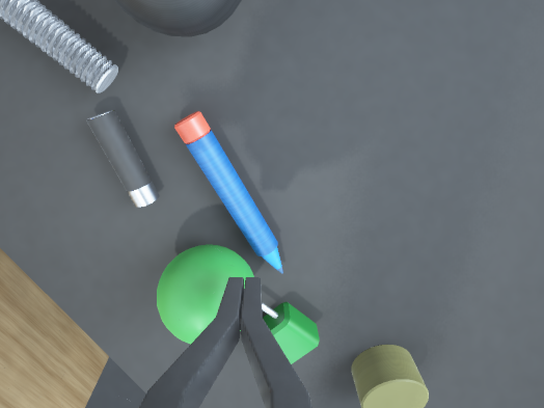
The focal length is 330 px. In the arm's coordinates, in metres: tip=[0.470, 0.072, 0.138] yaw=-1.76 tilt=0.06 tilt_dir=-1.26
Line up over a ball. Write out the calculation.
Ball: pixel (196, 288)
Where the gripper would land: (248, 234)
Offset right in the picture ≈ -0.024 m
Offset up in the picture ≈ -0.011 m
Picture right, in the arm's axes = (cos(yaw), sin(yaw)) = (cos(-1.76), sin(-1.76)) = (-0.188, -0.982)
Picture up, in the arm's axes = (-sin(yaw), cos(yaw)) = (0.982, -0.188)
Move = offset right × picture right + offset up × picture up = -0.024 × (-0.188, -0.982) + (-0.011) × (0.982, -0.188) = (-0.006, 0.026) m
Target = tip + move = (0.470, 0.072) + (-0.006, 0.026) = (0.464, 0.098) m
Distance to move = √((-0.006)² + 0.026²) = 0.027 m
Lined up to begin with (within 0.02 m)? 0.027 ≥ 0.02, so no
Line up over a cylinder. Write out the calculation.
Cylinder: pixel (388, 383)
Where the gripper would land: (248, 234)
Offset right in the picture ≈ 0.097 m
Offset up in the picture ≈ -0.113 m
Picture right, in the arm's axes = (cos(yaw), sin(yaw)) = (cos(-1.76), sin(-1.76)) = (-0.188, -0.982)
Picture up, in the arm's axes = (-sin(yaw), cos(yaw)) = (0.982, -0.188)
Move = offset right × picture right + offset up × picture up = 0.097 × (-0.188, -0.982) + (-0.113) × (0.982, -0.188) = (-0.129, -0.074) m
Target = tip + move = (0.470, 0.072) + (-0.129, -0.074) = (0.341, -0.002) m
Distance to move = √((-0.129)² + (-0.074)²) = 0.149 m
Lined up to begin with (within 0.02 m)? 0.149 ≥ 0.02, so no
